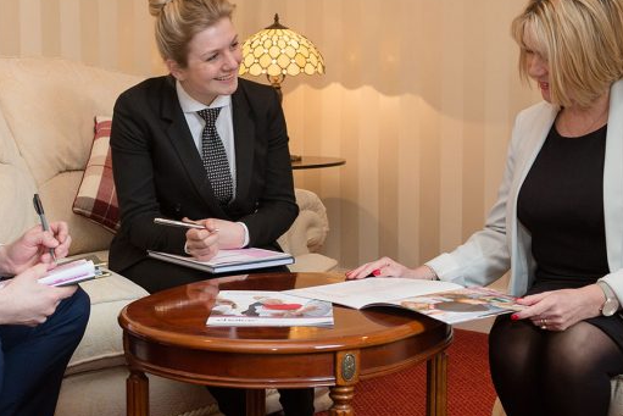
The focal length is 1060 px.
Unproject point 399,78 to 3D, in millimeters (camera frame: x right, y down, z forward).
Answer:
(342, -508, 4191)

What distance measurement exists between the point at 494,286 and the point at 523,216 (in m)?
1.80

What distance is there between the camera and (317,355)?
5.46 feet

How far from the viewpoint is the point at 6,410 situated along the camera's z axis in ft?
6.68

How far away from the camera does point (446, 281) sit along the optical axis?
2292 mm

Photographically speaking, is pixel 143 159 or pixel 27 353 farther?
pixel 143 159

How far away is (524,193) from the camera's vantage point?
2254mm

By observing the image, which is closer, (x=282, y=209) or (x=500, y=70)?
(x=282, y=209)

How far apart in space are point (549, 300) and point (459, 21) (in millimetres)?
2230

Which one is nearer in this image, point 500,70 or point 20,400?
point 20,400

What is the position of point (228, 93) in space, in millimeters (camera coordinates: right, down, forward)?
(-202, -279, 2561)

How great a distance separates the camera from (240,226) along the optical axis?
2.48m

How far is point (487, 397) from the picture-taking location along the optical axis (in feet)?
10.3

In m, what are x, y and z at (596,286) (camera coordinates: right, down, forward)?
(0.53, 0.14, 2.03)

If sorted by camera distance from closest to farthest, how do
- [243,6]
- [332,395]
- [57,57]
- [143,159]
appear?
[332,395] < [143,159] < [57,57] < [243,6]

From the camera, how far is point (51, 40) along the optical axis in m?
3.71

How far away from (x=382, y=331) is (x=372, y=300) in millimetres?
136

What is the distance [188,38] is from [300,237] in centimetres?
92

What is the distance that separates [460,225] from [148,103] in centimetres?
185

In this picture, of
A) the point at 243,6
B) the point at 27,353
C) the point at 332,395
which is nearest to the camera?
the point at 332,395

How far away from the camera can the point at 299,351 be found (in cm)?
165

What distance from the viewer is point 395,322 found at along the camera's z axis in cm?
180

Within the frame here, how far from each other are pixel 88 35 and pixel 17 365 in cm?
206
